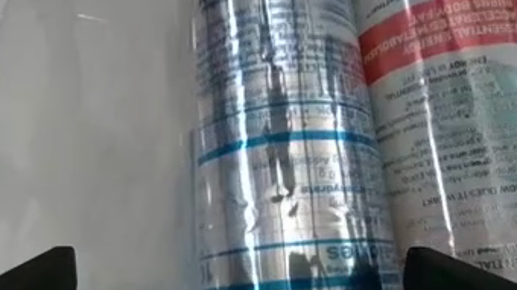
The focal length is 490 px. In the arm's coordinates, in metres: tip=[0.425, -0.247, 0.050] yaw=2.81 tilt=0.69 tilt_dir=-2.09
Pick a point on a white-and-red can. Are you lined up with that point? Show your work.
White-and-red can: pixel (469, 131)
Spot straight below the gripper: (226, 274)
Offset right in the picture ≈ 0.061 m
Offset up in the picture ≈ 0.035 m
Picture right, in the arm's axes = (cos(yaw), sin(yaw)) = (cos(2.81), sin(2.81)) = (-0.946, 0.326)
Picture up, in the arm's axes = (-sin(yaw), cos(yaw)) = (-0.326, -0.946)
Move = offset right × picture right + offset up × picture up = 0.061 × (-0.946, 0.326) + 0.035 × (-0.326, -0.946) = (-0.069, -0.013) m
Target = tip + move = (0.425, -0.247) + (-0.069, -0.013) = (0.356, -0.260) m
Length of the move = √((-0.069)² + (-0.013)²) = 0.070 m
Lined up (within 0.02 m)? 0.070 ≥ 0.02, so no
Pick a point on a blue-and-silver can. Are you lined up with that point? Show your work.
Blue-and-silver can: pixel (286, 161)
Spot straight below the gripper: (226, 274)
Offset right in the picture ≈ 0.013 m
Offset up in the picture ≈ 0.026 m
Picture right, in the arm's axes = (cos(yaw), sin(yaw)) = (cos(2.81), sin(2.81)) = (-0.946, 0.326)
Picture up, in the arm's axes = (-sin(yaw), cos(yaw)) = (-0.326, -0.946)
Move = offset right × picture right + offset up × picture up = 0.013 × (-0.946, 0.326) + 0.026 × (-0.326, -0.946) = (-0.021, -0.020) m
Target = tip + move = (0.425, -0.247) + (-0.021, -0.020) = (0.404, -0.267) m
Length of the move = √((-0.021)² + (-0.020)²) = 0.029 m
Lined up (within 0.02 m)? 0.029 ≥ 0.02, so no
